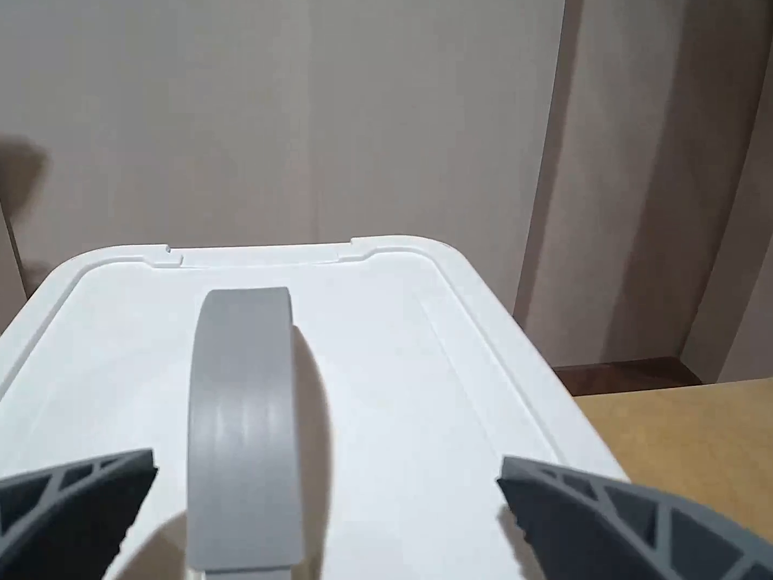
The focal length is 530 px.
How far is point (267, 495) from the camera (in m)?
0.108
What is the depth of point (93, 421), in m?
0.175
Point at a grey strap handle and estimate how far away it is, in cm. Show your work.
Location: (241, 428)
Edge pixels: (187, 468), (299, 463)
Size in pixels = √((299 − 187)² + (468 − 463)²) = 112 px
True size ≈ 2.4 cm
Depth = focal length × true size ÷ size in pixels = 530 × 2.4 ÷ 112 = 11.4 cm
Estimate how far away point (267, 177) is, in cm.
130.0
